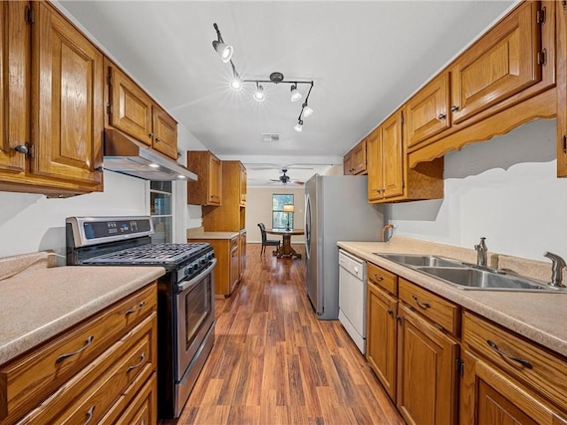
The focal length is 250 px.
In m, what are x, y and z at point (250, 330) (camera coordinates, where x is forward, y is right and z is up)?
(2.66, -0.36, -1.27)

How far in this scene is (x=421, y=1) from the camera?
1269 millimetres

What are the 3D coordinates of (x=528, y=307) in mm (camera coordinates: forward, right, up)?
(919, 877, -340)

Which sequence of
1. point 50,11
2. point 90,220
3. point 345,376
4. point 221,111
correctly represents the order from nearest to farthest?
point 50,11 → point 90,220 → point 345,376 → point 221,111

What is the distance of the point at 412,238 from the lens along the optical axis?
2.59 meters

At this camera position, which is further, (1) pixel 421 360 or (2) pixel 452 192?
(2) pixel 452 192

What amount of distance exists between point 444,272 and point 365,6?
1.65 metres

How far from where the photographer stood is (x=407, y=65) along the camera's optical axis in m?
1.82

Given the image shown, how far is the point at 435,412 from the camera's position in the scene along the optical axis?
3.88ft

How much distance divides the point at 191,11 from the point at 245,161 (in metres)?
3.38

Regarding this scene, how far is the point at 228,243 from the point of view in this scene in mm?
3590

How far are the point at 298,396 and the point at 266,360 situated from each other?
1.55ft

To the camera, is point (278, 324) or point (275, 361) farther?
point (278, 324)

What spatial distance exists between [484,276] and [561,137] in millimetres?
897

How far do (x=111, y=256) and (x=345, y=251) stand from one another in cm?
209

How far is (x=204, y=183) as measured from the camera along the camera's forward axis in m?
3.55

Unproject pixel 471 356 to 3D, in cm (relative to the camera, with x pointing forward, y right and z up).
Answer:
(101, 74, -57)

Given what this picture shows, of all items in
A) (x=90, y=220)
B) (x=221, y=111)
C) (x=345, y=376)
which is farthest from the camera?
(x=221, y=111)

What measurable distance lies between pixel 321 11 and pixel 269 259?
601cm

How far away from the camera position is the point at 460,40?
155cm

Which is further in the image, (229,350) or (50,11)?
(229,350)

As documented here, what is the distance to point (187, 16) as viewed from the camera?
1.35 m

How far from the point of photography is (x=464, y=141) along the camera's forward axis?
151 centimetres
